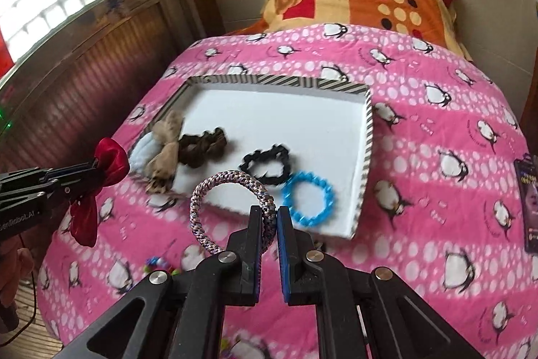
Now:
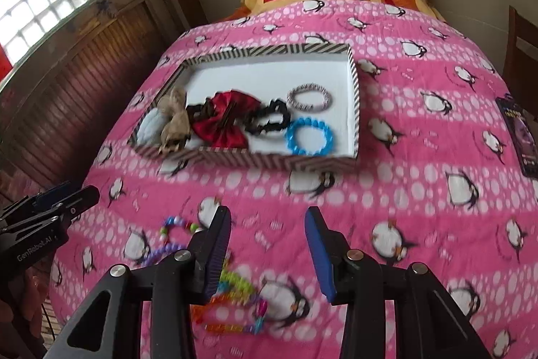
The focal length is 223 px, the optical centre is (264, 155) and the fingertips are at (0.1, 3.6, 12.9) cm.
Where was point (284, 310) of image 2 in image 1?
out of view
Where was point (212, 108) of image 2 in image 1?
[207, 145]
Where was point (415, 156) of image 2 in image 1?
[418, 231]
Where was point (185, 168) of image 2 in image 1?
[174, 206]
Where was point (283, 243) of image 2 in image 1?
[264, 306]
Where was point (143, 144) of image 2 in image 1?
[134, 172]
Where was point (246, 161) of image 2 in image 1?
[237, 213]
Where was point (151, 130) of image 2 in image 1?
[142, 159]
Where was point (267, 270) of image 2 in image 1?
[242, 329]
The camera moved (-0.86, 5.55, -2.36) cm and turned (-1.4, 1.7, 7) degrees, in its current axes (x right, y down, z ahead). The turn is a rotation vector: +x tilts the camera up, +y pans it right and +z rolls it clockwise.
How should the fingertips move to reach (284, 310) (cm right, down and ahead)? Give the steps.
In image 1: out of view, so can't triangulate
Estimated depth ≈ 16.6 cm
Right of the camera ≈ 1.8 cm
Down from the camera ≈ 14.0 cm
From the fingertips = (right, down, depth) − fingertips = (1.8, 14.0, 16.6) − (0.1, 3.6, 12.9) = (1.7, 10.4, 3.7) cm
Between the fingers? no
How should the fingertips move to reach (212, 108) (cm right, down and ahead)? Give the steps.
In image 1: (207, 145)
Lens distortion: small
With the camera's turn undone = (207, 145) rotated by (1.4, -1.7, -7) degrees = (199, 147)
Shift in y = 147 − 108 = 39 px
Pixels from centre = 147 − 155 = -8 px
Depth = (focal length × move down − pixels from centre × move ahead) / shift = (223 × 5.55 − (-8) × (-2.36)) / 39 = (1237.65 − 18.88) / 39 = 1218.77 / 39 = 31.3 cm
Right of the camera ≈ -7.5 cm
Down from the camera ≈ -6.9 cm
From the fingertips = (right, down, depth) − fingertips = (-7.5, -6.9, 31.3) − (0.1, 3.6, 12.9) = (-7.6, -10.5, 18.4) cm
Between the fingers? no
